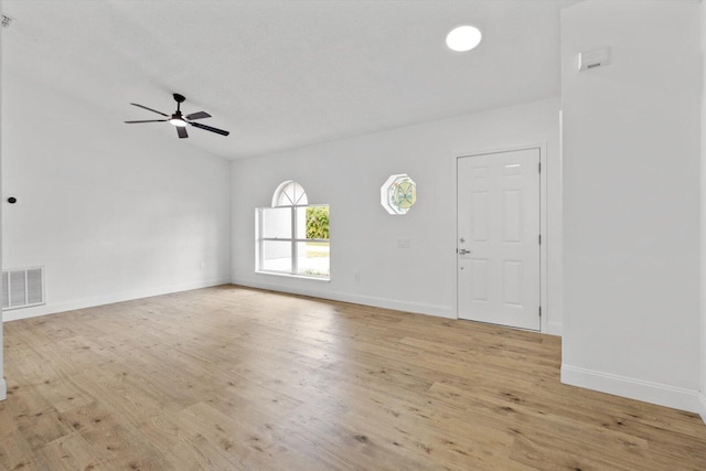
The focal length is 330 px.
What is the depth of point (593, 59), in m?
2.426
